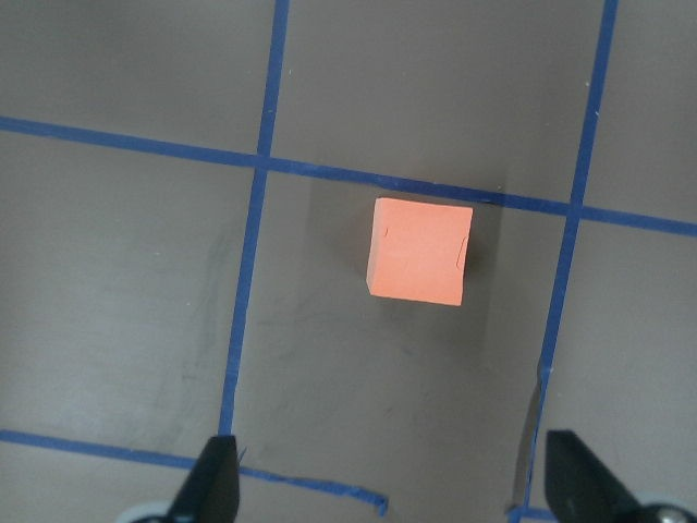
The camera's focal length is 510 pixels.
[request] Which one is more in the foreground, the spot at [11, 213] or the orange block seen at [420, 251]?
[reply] the orange block seen at [420, 251]
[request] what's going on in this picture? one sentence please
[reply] an orange-pink block sits on a grey surface marked with a grid of blue tape lines, with two dark gripper fingers showing at the bottom corners.
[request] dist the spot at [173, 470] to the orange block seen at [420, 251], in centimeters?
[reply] 26.0 cm
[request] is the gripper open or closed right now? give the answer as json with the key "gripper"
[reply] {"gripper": "open"}
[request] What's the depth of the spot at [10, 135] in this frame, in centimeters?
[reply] 36.7 cm
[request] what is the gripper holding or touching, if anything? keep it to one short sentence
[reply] the gripper isn't holding anything.
